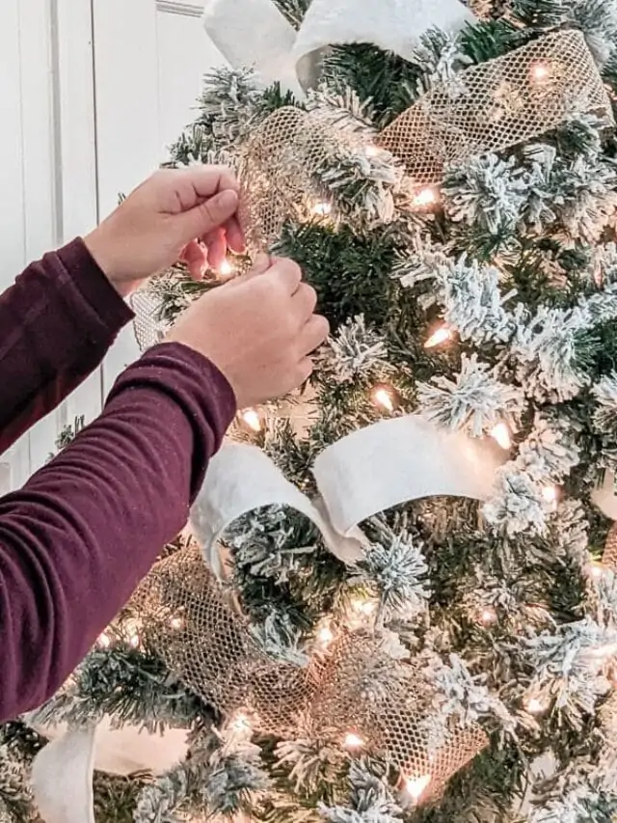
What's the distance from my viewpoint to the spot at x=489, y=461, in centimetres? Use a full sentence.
From where the picture was taken, the spot at x=489, y=461 is about 130.6 cm away.
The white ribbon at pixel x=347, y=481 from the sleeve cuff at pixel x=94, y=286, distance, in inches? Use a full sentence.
distance from the white ribbon at pixel x=347, y=481 to the sleeve cuff at pixel x=94, y=286 is roughly 13.3 in
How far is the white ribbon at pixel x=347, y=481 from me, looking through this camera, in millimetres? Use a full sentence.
The white ribbon at pixel x=347, y=481 lies at roughly 1279 mm from the camera.
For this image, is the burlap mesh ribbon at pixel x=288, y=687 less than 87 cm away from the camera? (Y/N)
N
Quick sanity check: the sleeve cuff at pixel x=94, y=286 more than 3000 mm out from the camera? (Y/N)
N
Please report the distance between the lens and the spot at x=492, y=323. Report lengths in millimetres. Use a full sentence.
The estimated depth of the spot at x=492, y=323 from the camera is 1253 mm.
